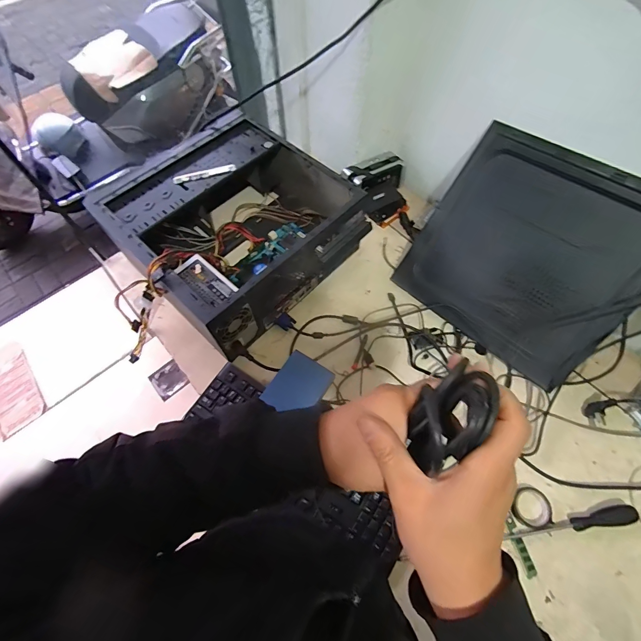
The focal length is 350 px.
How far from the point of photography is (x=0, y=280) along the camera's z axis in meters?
1.735

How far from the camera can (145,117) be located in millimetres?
1722

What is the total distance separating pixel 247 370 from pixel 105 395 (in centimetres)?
107.7

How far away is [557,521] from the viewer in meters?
0.581

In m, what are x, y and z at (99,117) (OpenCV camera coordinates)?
(-1.023, -0.939, 1.630)

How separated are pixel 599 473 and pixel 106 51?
2.186 m

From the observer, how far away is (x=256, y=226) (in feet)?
2.895

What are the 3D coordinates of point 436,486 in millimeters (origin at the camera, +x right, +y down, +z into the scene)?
(73, 104, 221)

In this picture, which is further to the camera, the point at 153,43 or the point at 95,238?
the point at 95,238

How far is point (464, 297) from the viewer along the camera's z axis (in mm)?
744

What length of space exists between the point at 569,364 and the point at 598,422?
13.4 centimetres

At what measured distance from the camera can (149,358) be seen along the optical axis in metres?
1.495

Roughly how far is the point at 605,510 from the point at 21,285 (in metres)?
2.326

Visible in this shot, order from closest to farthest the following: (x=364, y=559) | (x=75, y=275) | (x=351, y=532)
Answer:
(x=364, y=559)
(x=351, y=532)
(x=75, y=275)

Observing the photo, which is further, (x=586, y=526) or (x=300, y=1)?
(x=300, y=1)

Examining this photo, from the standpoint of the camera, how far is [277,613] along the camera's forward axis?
0.805ft

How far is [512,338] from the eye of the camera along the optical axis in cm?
68.9

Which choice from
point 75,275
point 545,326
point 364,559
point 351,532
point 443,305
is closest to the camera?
point 364,559

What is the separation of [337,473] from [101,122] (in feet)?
6.625

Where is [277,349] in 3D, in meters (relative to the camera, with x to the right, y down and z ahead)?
(-0.090, 0.061, 0.743)

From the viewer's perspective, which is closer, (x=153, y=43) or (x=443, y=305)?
(x=443, y=305)

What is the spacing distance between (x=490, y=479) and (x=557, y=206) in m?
0.604

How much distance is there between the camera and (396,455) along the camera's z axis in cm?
23.2
